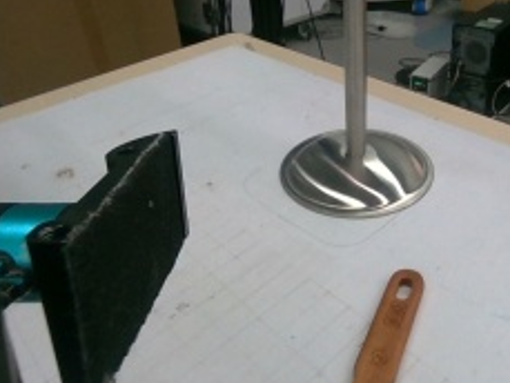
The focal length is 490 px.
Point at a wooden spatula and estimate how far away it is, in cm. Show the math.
Location: (386, 344)
Endpoints: (367, 333), (404, 348)
Span in pixels = sqrt((404 - 367)^2 + (348 - 333)^2) = 40 px
True span: about 2.4 cm
Depth = focal length * true span / span in pixels = 490 * 2.4 / 40 = 29.4 cm
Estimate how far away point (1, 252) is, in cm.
6.8
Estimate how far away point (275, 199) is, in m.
0.439
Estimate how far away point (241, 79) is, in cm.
67.6
